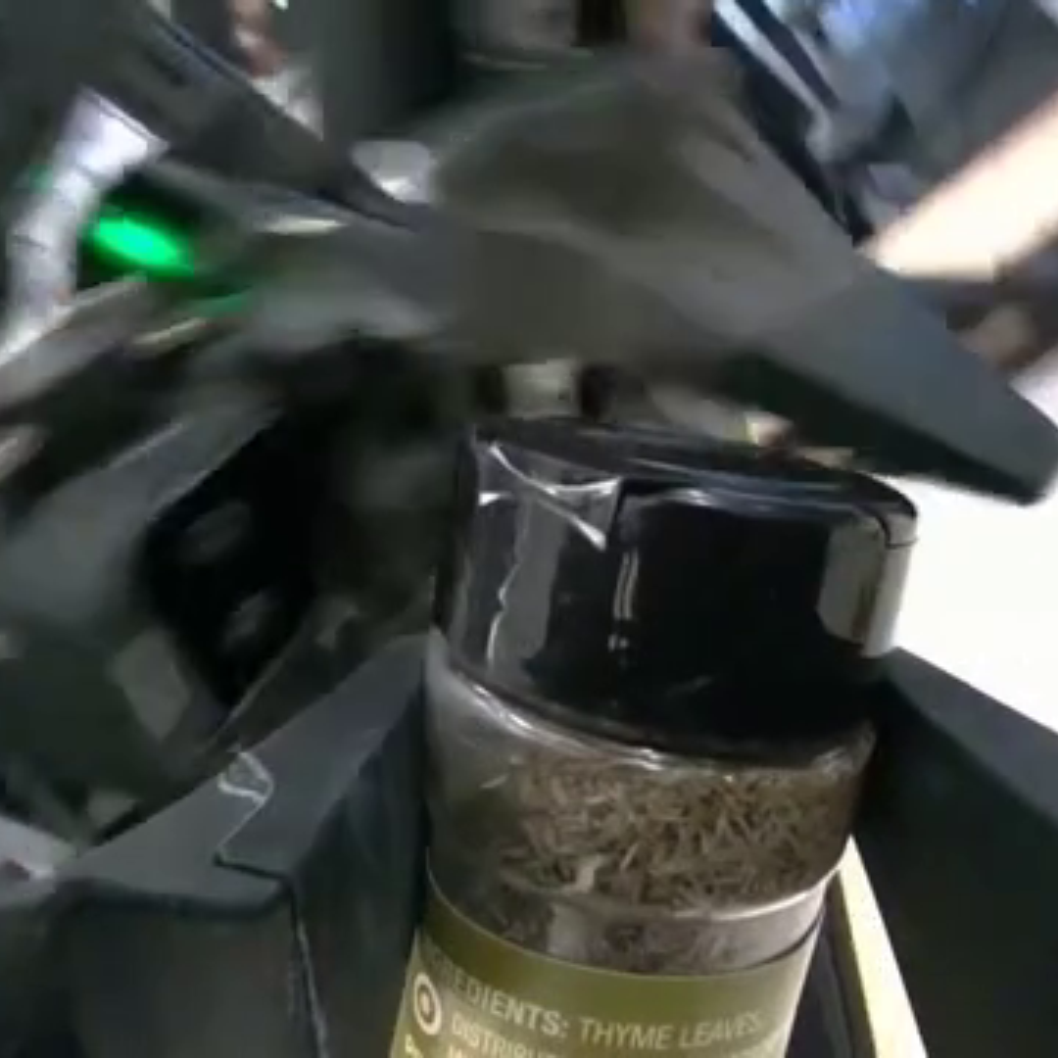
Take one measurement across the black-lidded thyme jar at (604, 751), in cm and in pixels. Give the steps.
Physical size ≈ 4.0 cm
Edges: (428, 722), (857, 794)
Size in pixels = √((857 - 428)² + (794 - 722)²) = 435 px
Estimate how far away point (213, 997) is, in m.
0.05
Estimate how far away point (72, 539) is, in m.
0.13
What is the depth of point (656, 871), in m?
0.08
